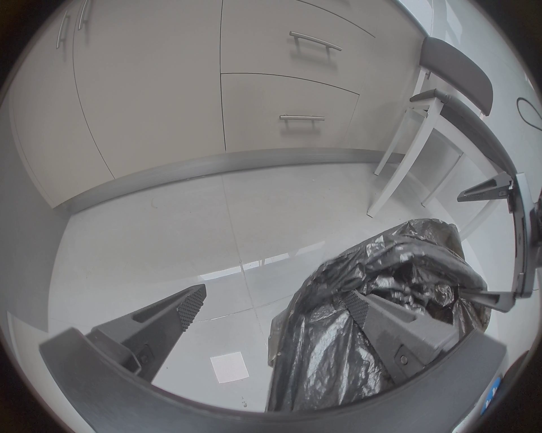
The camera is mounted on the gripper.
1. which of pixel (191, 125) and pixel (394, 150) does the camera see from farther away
pixel (394, 150)
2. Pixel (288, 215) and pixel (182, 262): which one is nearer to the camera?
pixel (182, 262)
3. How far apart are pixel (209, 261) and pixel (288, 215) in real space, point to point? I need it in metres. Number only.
0.249
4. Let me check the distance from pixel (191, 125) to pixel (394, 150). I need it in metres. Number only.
0.961
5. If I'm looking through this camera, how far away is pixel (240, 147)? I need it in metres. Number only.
0.416
